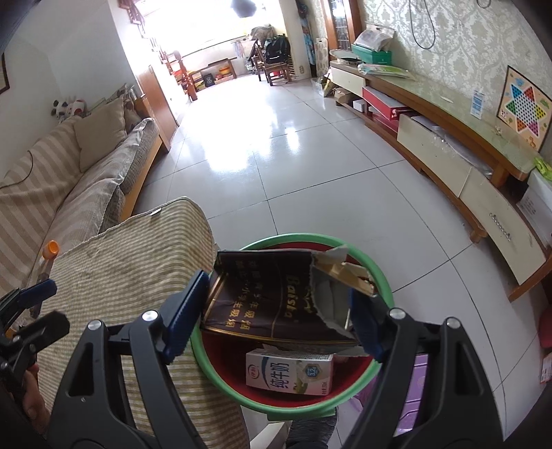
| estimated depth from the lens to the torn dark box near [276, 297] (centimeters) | 10 |
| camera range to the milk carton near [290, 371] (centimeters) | 21 |
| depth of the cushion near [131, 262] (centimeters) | 30 |
